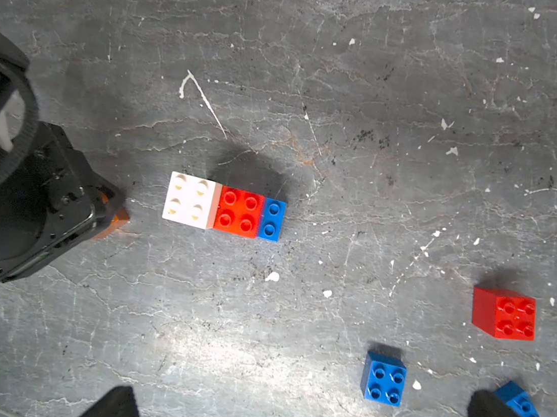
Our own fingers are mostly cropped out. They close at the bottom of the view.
I need to line up with the white square studded plastic brick near (194, 194). How far sideways? No need to be exact.
Answer:
left: 80 mm
What distance is the white square studded plastic brick near (194, 194) from the camera at? No need to be exact.
Answer:
235 mm
